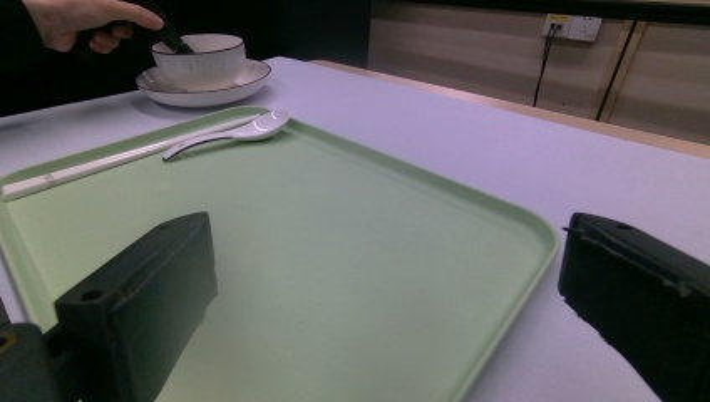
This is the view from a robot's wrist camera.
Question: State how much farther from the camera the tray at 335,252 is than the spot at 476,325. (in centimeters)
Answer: 4.8cm

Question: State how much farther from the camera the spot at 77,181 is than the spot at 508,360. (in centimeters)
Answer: 13.7cm

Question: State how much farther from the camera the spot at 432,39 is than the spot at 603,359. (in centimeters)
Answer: 154.8cm

